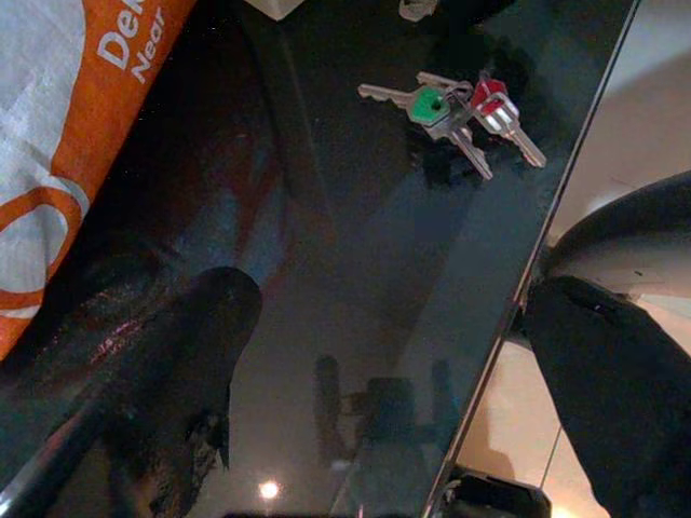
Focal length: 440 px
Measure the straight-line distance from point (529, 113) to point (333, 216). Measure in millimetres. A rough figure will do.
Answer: About 124mm.
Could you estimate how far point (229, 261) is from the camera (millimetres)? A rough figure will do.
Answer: About 231mm.
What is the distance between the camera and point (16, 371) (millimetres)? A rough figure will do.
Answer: About 220mm.
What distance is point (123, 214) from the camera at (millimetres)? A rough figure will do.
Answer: About 240mm.
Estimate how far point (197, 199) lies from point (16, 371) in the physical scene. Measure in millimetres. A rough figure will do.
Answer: About 126mm.
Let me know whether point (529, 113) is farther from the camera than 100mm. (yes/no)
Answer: Yes.
